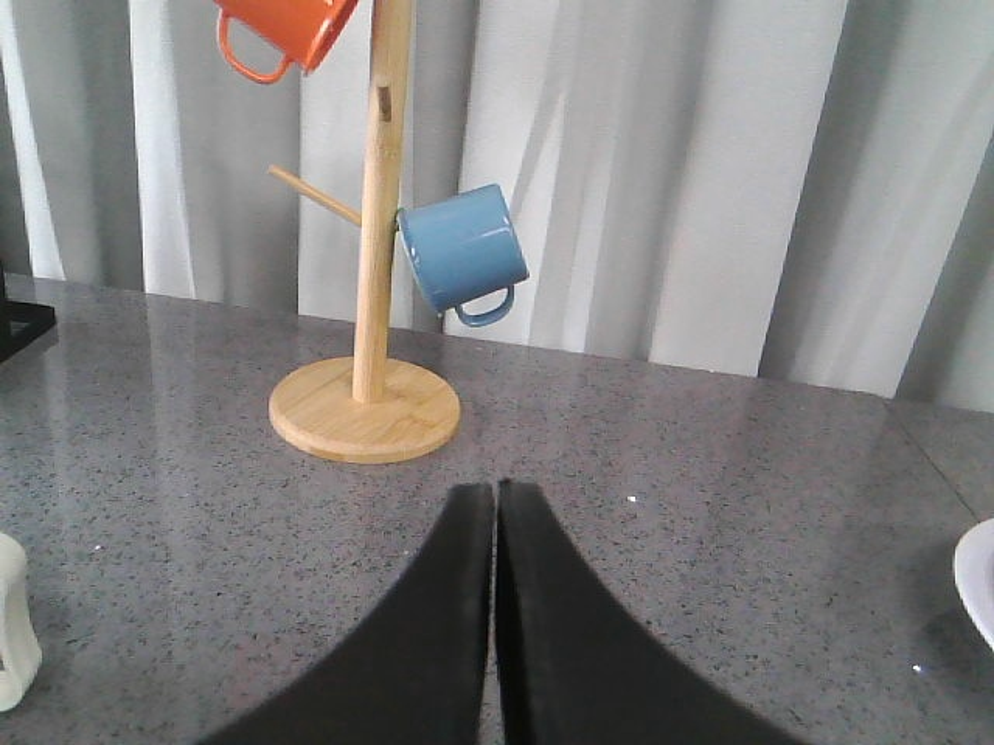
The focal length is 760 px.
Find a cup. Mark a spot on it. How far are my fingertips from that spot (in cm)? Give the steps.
Where the fingertips would meet: at (507, 563), depth ≈ 11.7 cm
Cup: at (460, 241), depth ≈ 46.5 cm
Forward = object depth − fingertip depth = 46.5 − 11.7 = 34.8 cm
Right of the fingertips ≈ -2.7 cm
Down from the fingertips ≈ -10.2 cm
Distance = √(forward² + right² + down²) = √(34.8² + (-2.7)² + (-10.2)²) = 36.4 cm
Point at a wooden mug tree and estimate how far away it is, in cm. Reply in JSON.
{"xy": [367, 407], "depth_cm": 52.5}
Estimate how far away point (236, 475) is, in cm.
46.0
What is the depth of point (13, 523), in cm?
40.1
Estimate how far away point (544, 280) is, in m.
0.653
